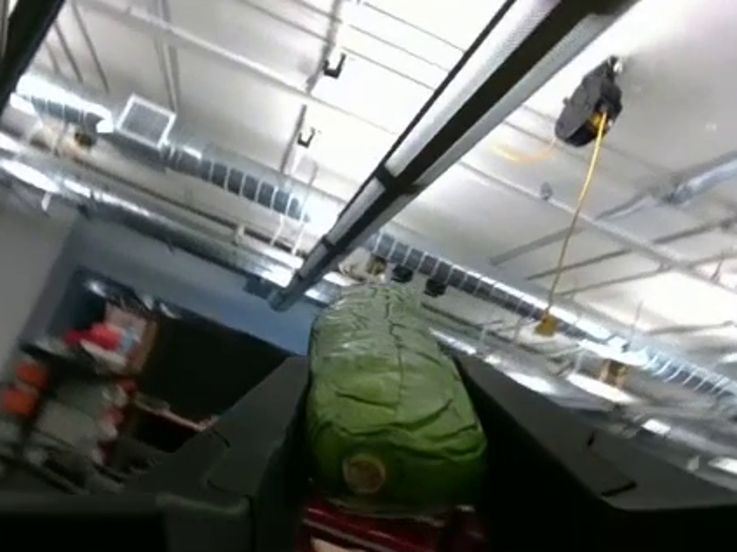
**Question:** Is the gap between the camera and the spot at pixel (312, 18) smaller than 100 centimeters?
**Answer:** No.

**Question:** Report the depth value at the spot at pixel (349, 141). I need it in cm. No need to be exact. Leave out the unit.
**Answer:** 370

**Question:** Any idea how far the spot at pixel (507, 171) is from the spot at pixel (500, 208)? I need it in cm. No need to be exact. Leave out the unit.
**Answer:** 42

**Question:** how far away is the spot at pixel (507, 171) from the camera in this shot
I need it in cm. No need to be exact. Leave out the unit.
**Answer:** 350

